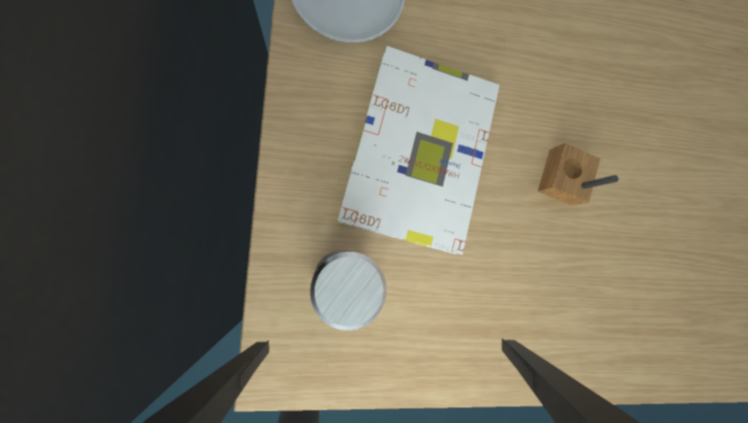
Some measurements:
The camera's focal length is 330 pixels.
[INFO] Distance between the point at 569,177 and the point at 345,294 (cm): 35.1 centimeters
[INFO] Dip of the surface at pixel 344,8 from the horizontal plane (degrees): 0 deg
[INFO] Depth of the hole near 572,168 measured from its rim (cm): 1.4 centimeters
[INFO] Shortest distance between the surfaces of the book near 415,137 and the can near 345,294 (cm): 3.1 centimeters
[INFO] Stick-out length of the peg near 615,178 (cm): 4.6 centimeters
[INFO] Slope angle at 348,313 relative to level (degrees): 0 deg
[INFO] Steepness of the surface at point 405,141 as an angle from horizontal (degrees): 0 deg
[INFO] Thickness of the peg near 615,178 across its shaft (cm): 0.9 centimeters
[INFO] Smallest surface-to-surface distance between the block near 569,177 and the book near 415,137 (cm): 9.4 centimeters
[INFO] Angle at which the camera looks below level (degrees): 79 deg
